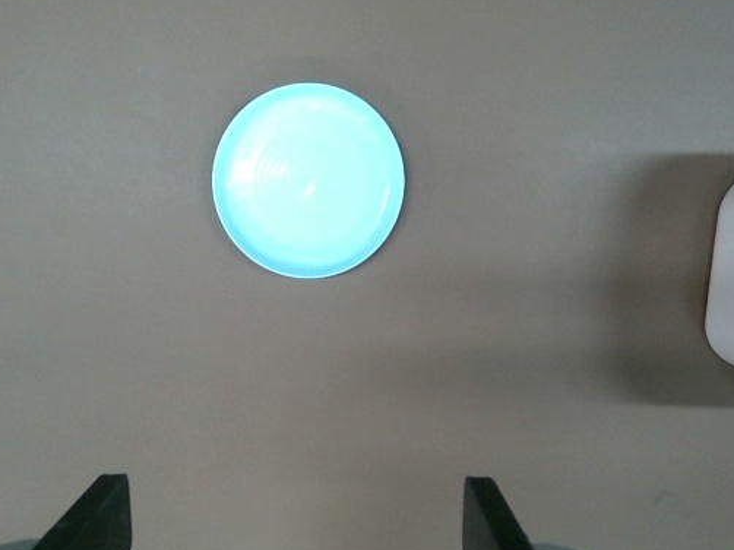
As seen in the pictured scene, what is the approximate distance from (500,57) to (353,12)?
0.490 feet

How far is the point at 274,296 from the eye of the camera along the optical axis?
22.76 inches

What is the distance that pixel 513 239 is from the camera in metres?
0.582

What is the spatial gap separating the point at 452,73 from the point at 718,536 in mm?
567

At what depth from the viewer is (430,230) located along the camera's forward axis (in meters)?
0.578

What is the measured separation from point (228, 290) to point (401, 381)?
202mm

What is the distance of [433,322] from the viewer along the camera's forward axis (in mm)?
588

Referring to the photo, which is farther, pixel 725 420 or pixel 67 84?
pixel 725 420

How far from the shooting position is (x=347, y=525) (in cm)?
60.8

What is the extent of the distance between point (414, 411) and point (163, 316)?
28.1 centimetres

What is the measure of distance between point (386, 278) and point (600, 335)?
22.8cm

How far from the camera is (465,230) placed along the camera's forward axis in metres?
0.579

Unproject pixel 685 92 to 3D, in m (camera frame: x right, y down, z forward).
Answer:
(0.309, -0.177, 0.574)

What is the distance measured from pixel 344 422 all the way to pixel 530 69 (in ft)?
1.311

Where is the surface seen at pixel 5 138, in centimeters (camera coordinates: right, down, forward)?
(-36.5, -13.8, 55.2)

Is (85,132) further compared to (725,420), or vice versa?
(725,420)

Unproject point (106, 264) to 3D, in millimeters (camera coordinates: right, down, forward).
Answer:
(-269, -11, 569)

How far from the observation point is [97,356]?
57.8cm

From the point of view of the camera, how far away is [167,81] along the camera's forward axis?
0.552 metres

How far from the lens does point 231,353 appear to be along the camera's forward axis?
0.583m

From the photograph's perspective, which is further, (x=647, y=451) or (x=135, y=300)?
(x=647, y=451)
